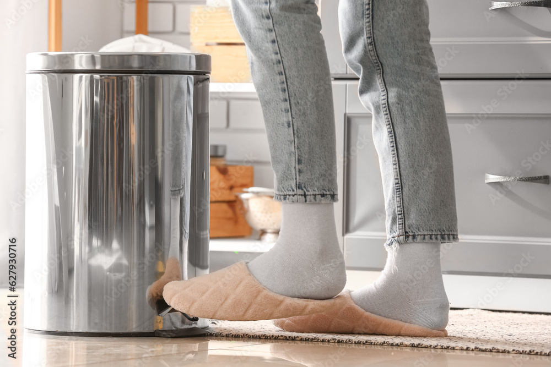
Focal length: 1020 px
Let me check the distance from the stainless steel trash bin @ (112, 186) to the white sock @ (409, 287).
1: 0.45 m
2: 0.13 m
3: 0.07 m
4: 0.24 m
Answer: 1
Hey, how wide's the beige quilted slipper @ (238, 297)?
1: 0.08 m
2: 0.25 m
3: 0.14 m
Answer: 1
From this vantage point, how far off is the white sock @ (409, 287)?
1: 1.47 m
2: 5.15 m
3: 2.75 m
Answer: 1
